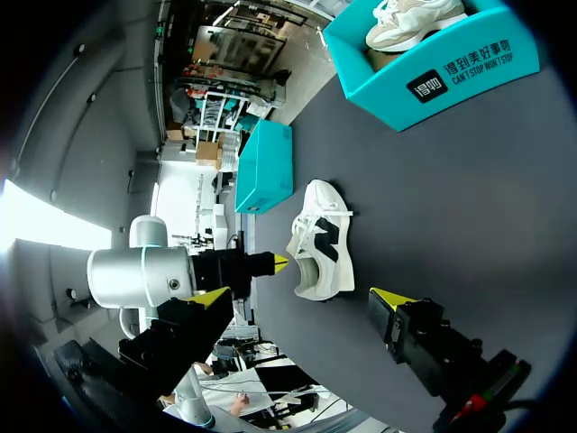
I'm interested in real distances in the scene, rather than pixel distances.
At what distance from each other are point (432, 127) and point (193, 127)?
4.398 meters

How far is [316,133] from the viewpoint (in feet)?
1.805

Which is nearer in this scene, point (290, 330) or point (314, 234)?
point (314, 234)

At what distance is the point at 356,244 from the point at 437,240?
184 millimetres

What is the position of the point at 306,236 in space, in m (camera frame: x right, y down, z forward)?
(0.010, 0.030, 0.391)

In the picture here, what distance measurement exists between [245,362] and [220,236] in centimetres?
147.4

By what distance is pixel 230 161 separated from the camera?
273.5 cm

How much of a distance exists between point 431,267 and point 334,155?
36.0 cm

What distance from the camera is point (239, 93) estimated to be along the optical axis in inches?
106.36

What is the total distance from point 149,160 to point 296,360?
5534 mm

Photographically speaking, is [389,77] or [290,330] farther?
[290,330]

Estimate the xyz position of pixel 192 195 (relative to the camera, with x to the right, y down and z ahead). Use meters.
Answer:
(-2.788, -0.692, 4.271)

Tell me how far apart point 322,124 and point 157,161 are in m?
5.297

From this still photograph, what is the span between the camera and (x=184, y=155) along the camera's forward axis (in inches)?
166.10

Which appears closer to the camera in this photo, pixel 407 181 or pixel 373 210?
pixel 407 181

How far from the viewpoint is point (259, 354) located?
3.527 m

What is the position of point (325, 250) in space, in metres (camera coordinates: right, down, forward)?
(0.051, 0.058, 0.385)

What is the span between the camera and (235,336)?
2.078m

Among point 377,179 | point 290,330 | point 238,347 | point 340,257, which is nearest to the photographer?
point 377,179

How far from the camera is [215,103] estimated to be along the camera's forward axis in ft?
9.017

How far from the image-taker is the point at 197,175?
4396mm

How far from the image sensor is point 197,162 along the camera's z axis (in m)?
2.607

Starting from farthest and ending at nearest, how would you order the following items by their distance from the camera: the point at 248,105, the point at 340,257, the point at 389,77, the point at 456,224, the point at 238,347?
1. the point at 248,105
2. the point at 238,347
3. the point at 340,257
4. the point at 456,224
5. the point at 389,77
